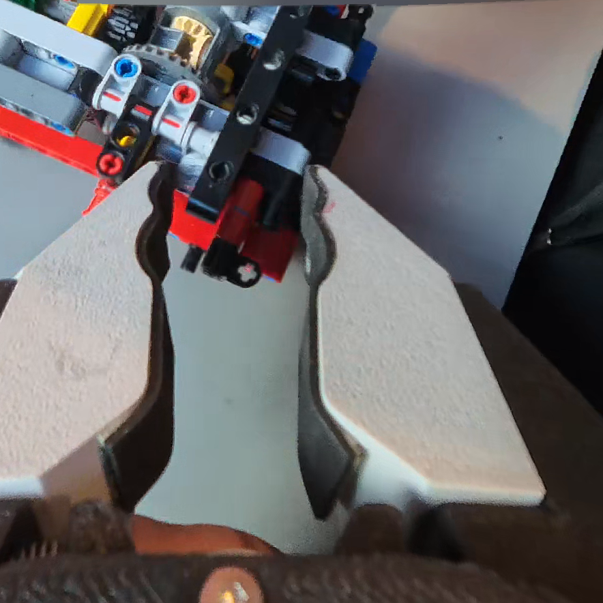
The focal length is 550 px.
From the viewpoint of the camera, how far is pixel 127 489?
75mm

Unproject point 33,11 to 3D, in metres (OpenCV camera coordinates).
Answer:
(-0.074, -0.080, 0.133)

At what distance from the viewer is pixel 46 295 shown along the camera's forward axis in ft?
0.282

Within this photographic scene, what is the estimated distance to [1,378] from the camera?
0.074 meters

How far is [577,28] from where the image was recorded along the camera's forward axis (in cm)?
27.8

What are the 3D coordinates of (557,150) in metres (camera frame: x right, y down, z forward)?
(0.109, -0.068, 0.245)

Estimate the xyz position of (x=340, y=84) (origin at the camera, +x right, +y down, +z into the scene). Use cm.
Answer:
(1.1, -6.6, 15.8)

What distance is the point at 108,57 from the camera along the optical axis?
0.409 feet

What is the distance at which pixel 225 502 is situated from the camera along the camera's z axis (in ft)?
0.540

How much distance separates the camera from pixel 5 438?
0.067 m

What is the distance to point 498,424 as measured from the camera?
77 millimetres

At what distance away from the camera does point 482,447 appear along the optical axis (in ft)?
0.242
